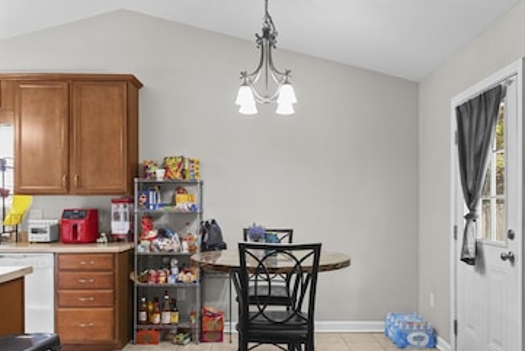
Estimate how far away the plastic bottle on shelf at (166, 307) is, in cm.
447.9
